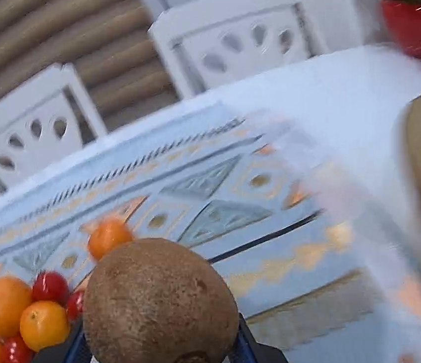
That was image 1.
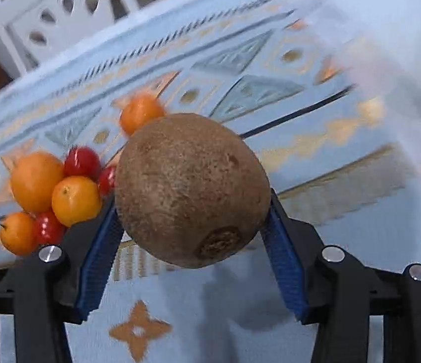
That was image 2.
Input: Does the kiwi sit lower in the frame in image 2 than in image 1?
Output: no
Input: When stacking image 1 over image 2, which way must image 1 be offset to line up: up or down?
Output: up
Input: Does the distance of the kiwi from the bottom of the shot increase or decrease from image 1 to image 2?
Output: increase
